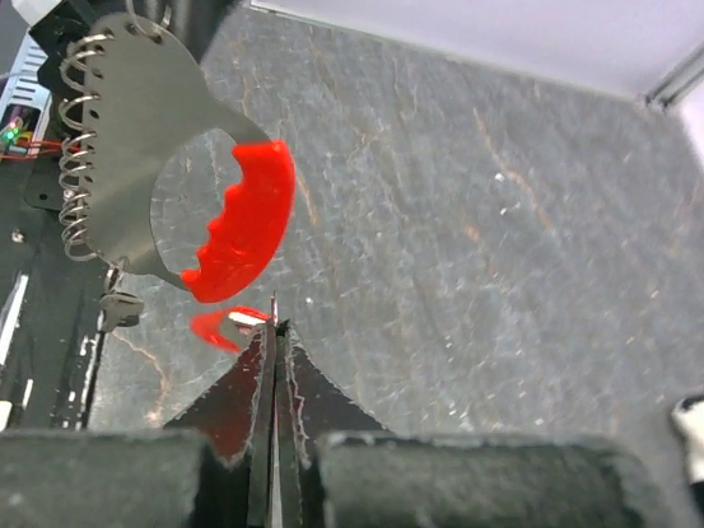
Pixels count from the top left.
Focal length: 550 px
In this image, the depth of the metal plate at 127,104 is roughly 182 millimeters.
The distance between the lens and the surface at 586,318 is 576 millimeters.
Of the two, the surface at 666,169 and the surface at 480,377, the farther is the surface at 666,169.
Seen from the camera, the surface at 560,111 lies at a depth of 738 millimeters.
